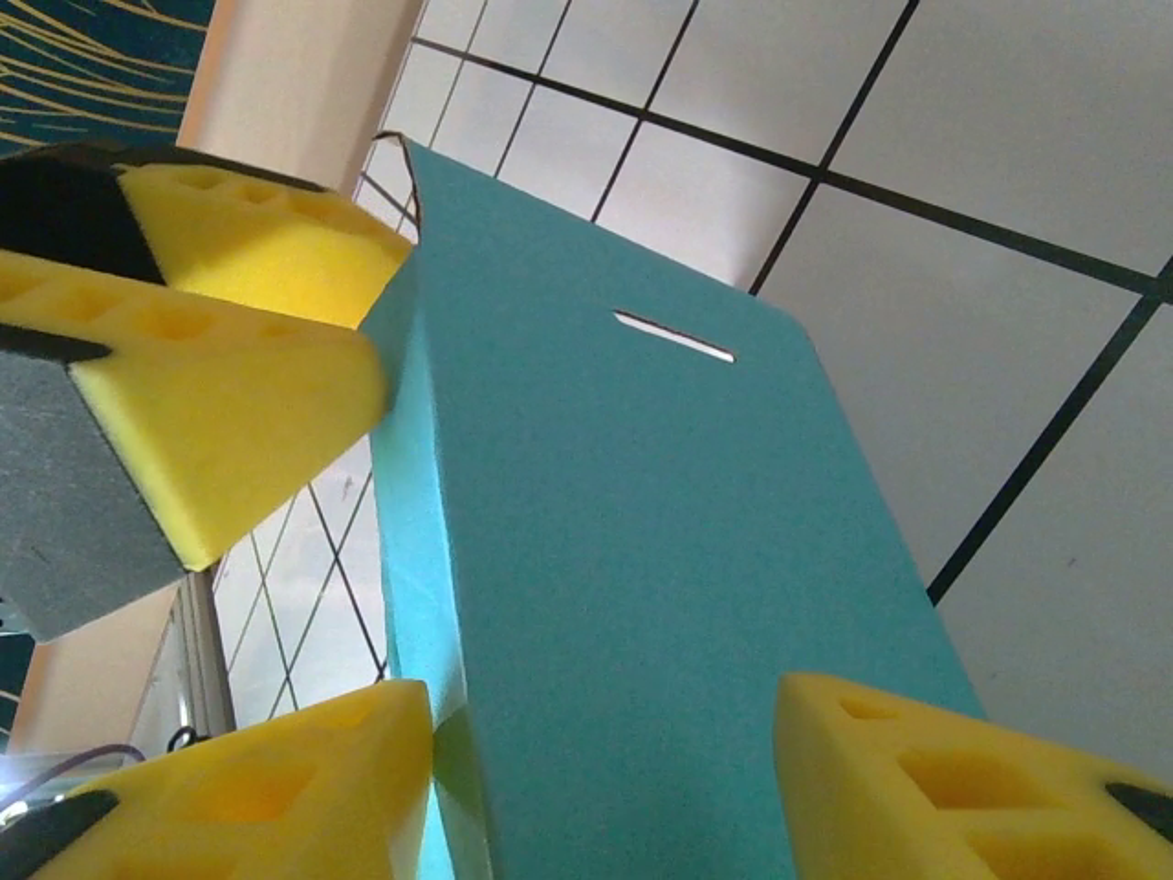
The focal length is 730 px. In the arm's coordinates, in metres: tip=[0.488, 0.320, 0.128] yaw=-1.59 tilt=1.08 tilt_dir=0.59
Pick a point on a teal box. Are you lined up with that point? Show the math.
Teal box: at (636, 523)
Where the gripper would land if it went straight down: (601, 714)
Error right in the image ≈ -0.010 m, ignoring height (the point only appears right of the landing spot because of the viewpoint)
Error up in the image ≈ 0.030 m
Image right, in the arm's axes = (cos(yaw), sin(yaw)) = (cos(-1.59), sin(-1.59)) = (-0.019, -1.000)
Image up, in the arm's axes = (-sin(yaw), cos(yaw)) = (1.000, -0.019)
Move = error right · image right + error up · image up = -0.010 · (-0.019, -1.000) + 0.030 · (1.000, -0.019) = (0.030, 0.009) m
Goal = tip + move = (0.488, 0.320) + (0.030, 0.009) = (0.518, 0.329) m
Distance to move = √(0.030² + 0.009²) = 0.031 m
Lined up (within 0.02 m)? 0.031 ≥ 0.02, so no
